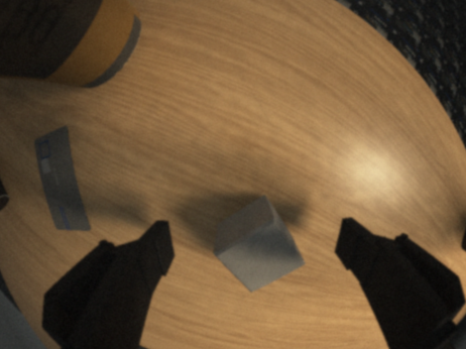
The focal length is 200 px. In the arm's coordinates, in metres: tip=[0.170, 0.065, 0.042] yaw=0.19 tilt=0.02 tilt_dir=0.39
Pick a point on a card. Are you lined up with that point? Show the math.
Card: pixel (60, 180)
Where the gripper would land: (254, 222)
Offset right in the image ≈ -0.155 m
Offset up in the image ≈ 0.031 m
Image right, in the arm's axes = (cos(yaw), sin(yaw)) = (cos(0.19), sin(0.19)) = (0.982, 0.189)
Image up, in the arm's axes = (-sin(yaw), cos(yaw)) = (-0.189, 0.982)
Move = offset right · image right + offset up · image up = -0.155 · (0.982, 0.189) + 0.031 · (-0.189, 0.982) = (-0.158, 0.001) m
Goal = tip + move = (0.170, 0.065) + (-0.158, 0.001) = (0.012, 0.066) m
Length of the move = √((-0.158)² + 0.001²) = 0.158 m
Lined up (within 0.02 m)? 0.158 ≥ 0.02, so no
